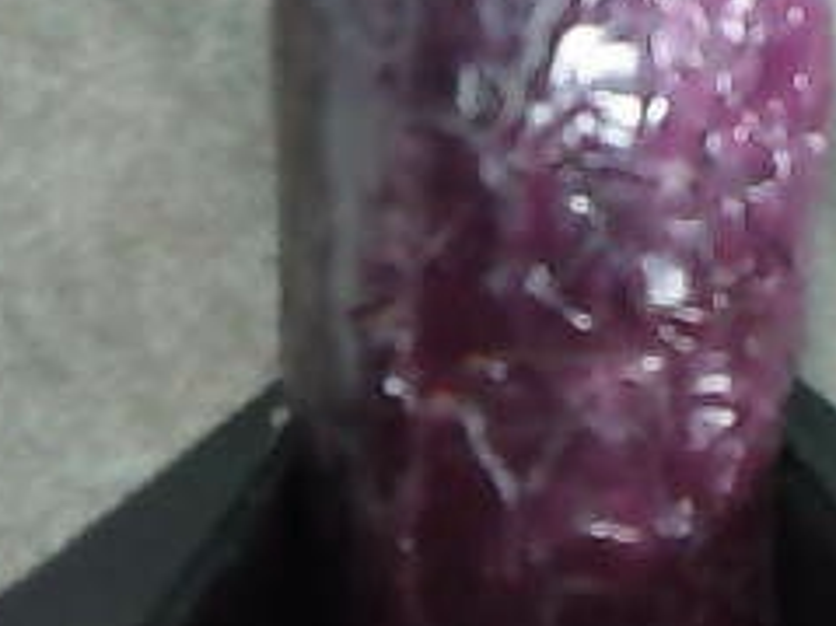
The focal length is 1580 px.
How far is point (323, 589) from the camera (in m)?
0.11
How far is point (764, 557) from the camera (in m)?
0.11
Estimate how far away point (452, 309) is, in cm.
9.8
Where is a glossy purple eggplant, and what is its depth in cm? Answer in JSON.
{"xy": [550, 1], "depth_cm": 9.6}
